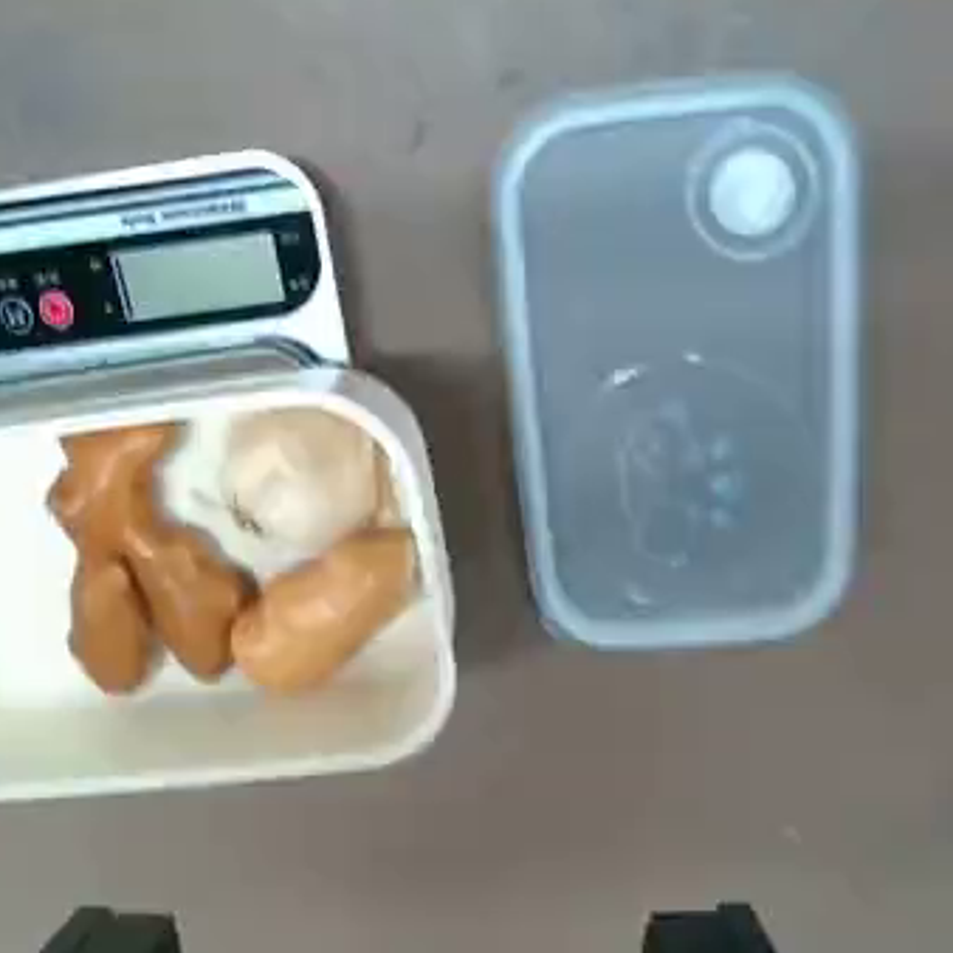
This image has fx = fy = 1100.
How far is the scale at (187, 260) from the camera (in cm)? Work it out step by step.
True size: about 6.1 cm
Edges: (101, 172), (126, 365)
Size in pixels = sqrt((126 - 101)^2 + (365 - 172)^2) = 195 px
Depth = focal length * true size / size in pixels = 1100 * 6.1 / 195 = 34.4 cm
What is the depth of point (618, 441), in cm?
38.1
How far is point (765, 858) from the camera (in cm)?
45.3
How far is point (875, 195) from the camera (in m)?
0.340
